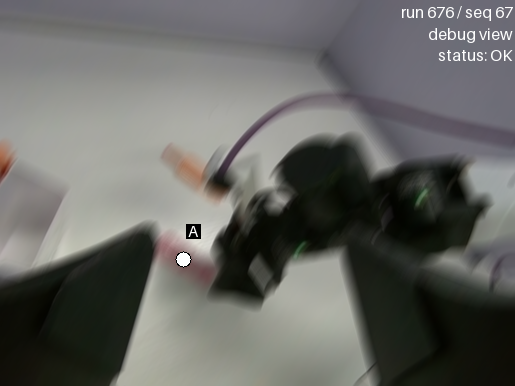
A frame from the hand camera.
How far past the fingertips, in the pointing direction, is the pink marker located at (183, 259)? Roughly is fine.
111 millimetres more.

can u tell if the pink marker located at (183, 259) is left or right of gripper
Left!

